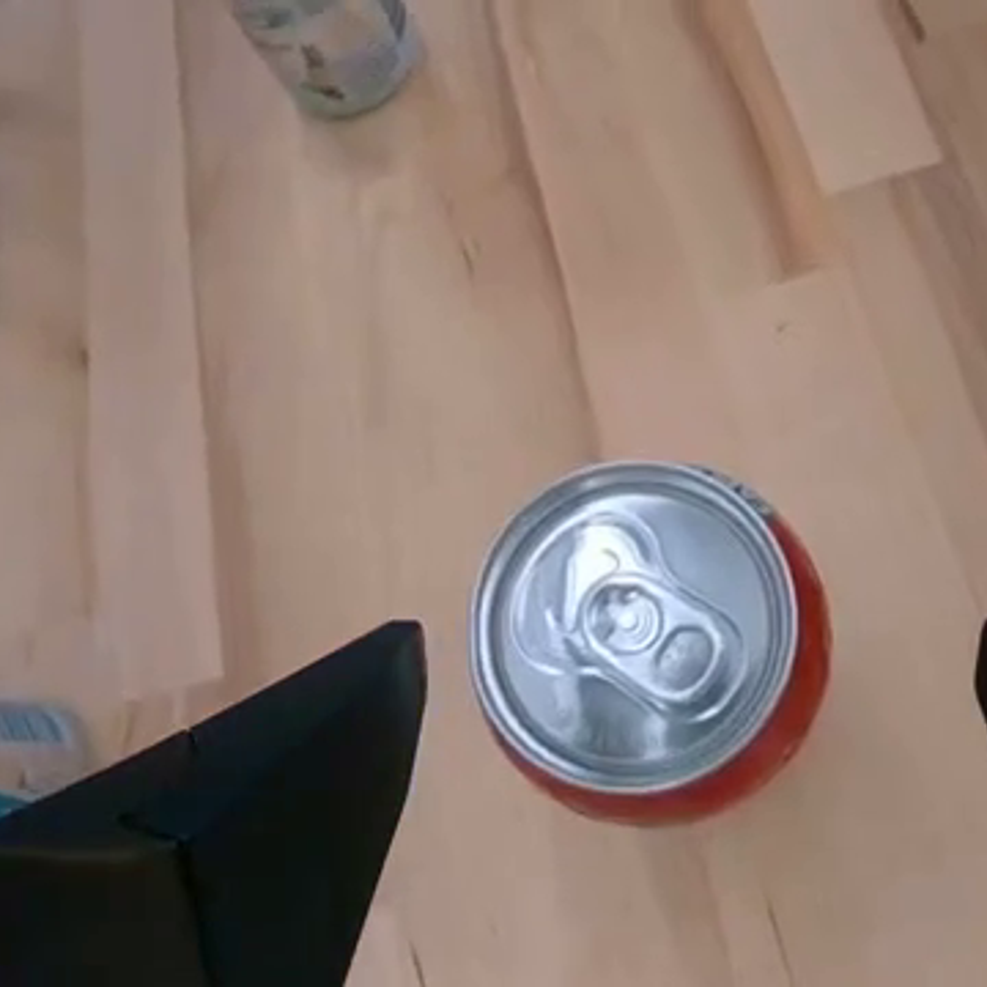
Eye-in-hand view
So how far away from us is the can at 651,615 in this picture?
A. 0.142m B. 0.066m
A. 0.142m
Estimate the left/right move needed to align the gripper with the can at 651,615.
0.007m left
